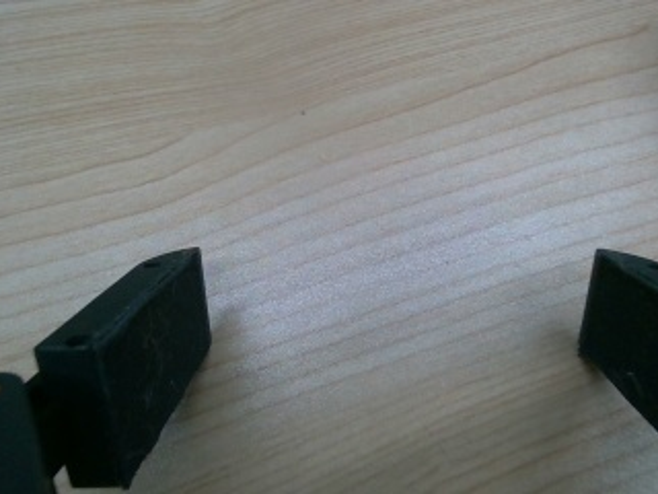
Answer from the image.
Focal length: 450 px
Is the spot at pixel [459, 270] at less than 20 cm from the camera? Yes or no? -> yes
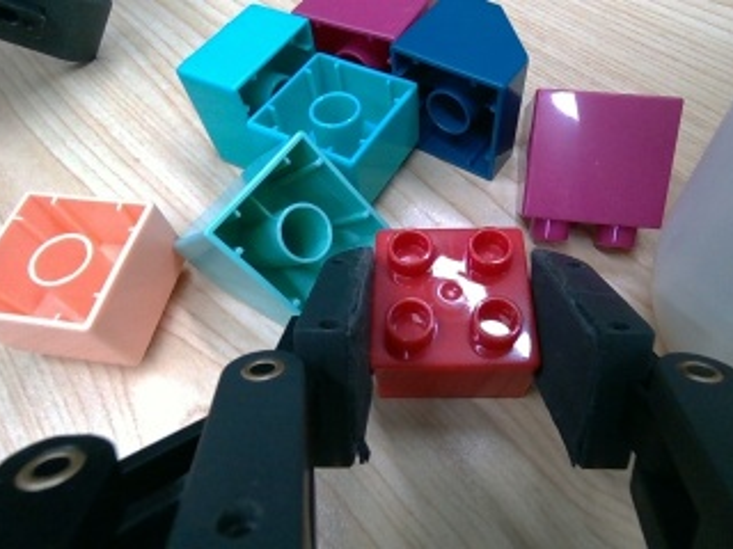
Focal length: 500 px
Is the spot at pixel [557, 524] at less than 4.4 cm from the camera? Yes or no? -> no
